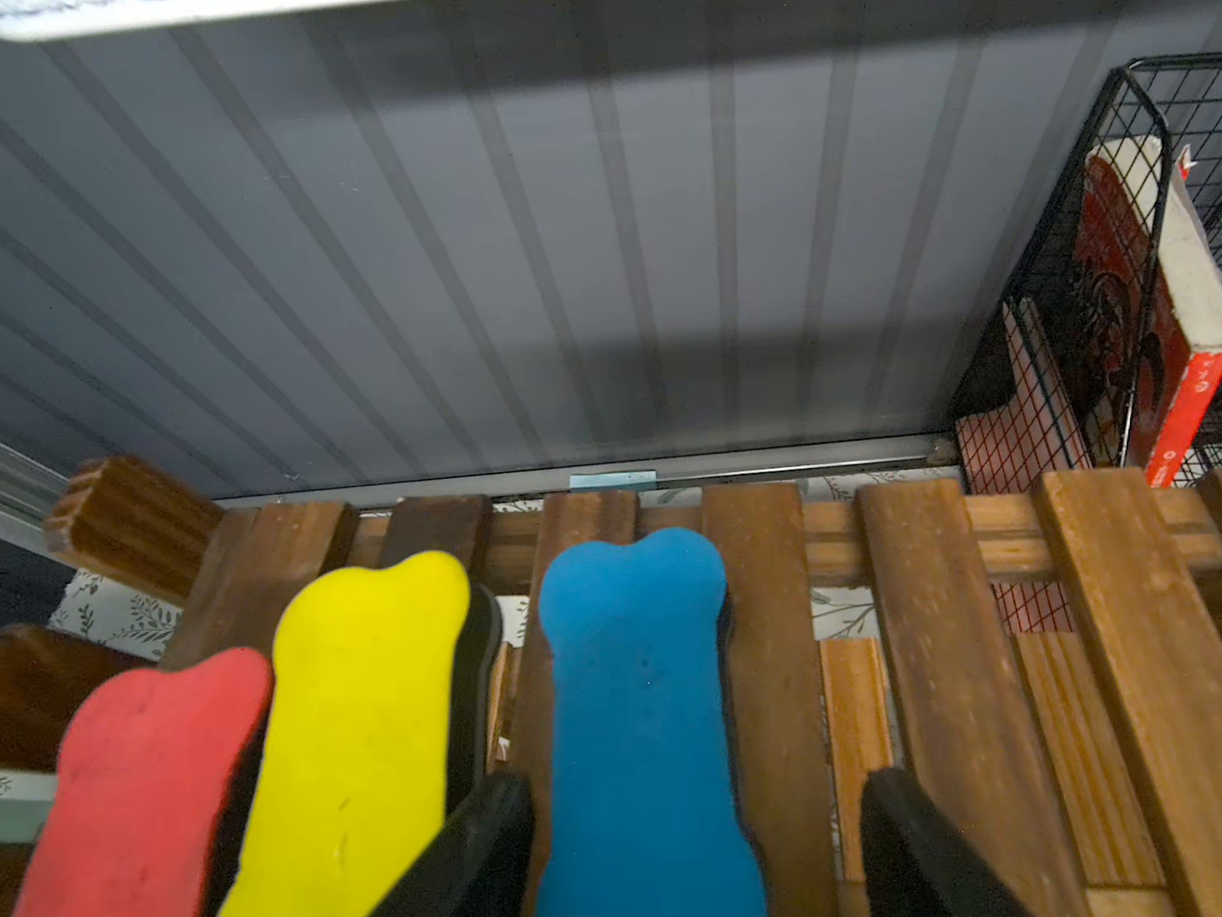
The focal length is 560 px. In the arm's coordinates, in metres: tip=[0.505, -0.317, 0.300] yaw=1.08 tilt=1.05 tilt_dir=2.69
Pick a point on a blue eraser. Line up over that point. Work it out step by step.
Blue eraser: pixel (642, 716)
Where the gripper would land: (687, 796)
Error right in the picture ≈ -0.007 m
Error up in the picture ≈ 0.010 m
Picture right, in the arm's axes = (cos(yaw), sin(yaw)) = (cos(1.08), sin(1.08)) = (0.471, 0.882)
Picture up, in the arm's axes = (-sin(yaw), cos(yaw)) = (-0.882, 0.471)
Move = error right × picture right + error up × picture up = -0.007 × (0.471, 0.882) + 0.010 × (-0.882, 0.471) = (-0.012, -0.001) m
Goal = tip + move = (0.505, -0.317) + (-0.012, -0.001) = (0.493, -0.318) m
Length of the move = √((-0.012)² + (-0.001)²) = 0.012 m
Lined up to begin with (within 0.02 m)? 0.012 < 0.02, so yes
